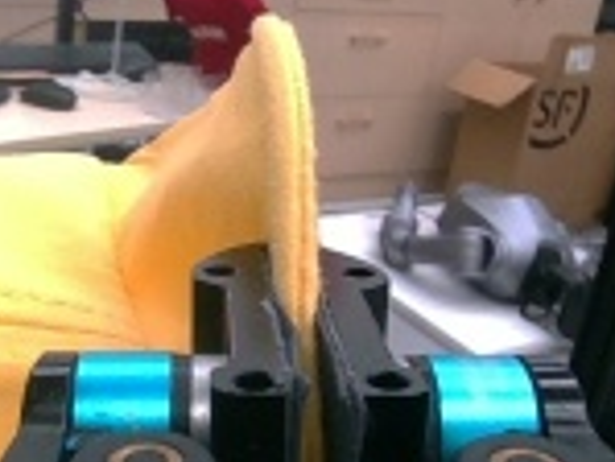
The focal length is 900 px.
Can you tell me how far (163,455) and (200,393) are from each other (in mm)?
12

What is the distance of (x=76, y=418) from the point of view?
8.0 centimetres

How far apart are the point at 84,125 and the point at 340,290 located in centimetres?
138.7

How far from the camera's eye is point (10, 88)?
1536mm

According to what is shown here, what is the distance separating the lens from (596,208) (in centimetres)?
325.3

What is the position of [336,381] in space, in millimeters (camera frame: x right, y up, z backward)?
(2, -14, -85)

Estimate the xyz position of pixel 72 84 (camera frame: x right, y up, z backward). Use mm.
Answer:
(-435, 269, -1624)

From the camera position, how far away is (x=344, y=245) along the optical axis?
107.85 inches

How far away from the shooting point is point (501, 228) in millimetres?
2435

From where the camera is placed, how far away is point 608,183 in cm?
323.9

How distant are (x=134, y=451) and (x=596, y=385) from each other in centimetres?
147.2

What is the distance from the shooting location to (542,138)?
299.4 cm

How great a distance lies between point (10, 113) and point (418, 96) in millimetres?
1971

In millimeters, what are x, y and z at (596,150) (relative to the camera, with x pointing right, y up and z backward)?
(946, 262, -3148)

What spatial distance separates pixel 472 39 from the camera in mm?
3219

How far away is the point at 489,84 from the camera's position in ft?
9.935
